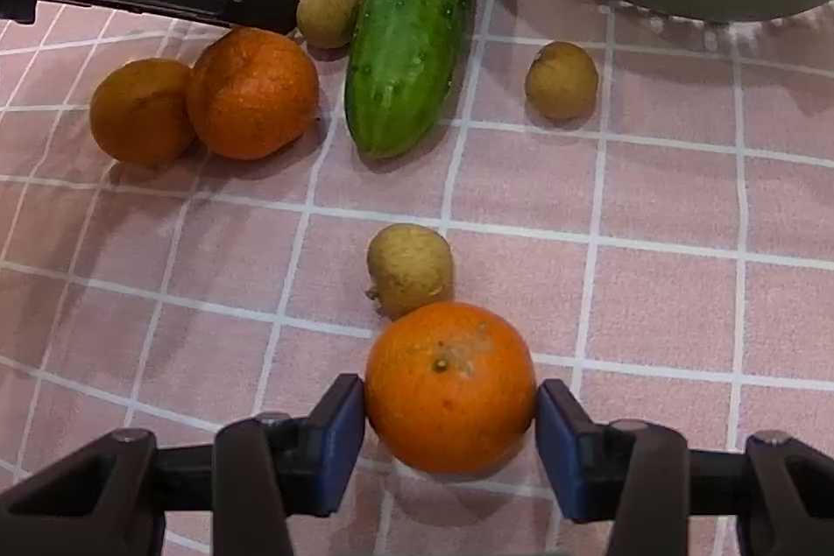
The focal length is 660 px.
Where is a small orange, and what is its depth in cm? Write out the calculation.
Position in the image: (449, 374)
Opposite edges: (450, 302), (450, 474)
Size in pixels = 474 - 302 = 172 px
Physical size: about 3.7 cm
Distance = focal length * physical size / size in pixels = 660 * 3.7 / 172 = 14.2 cm
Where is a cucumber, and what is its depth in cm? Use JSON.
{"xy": [415, 10], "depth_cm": 20.6}
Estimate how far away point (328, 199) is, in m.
0.220
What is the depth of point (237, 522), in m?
0.067
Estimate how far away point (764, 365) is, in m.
0.177
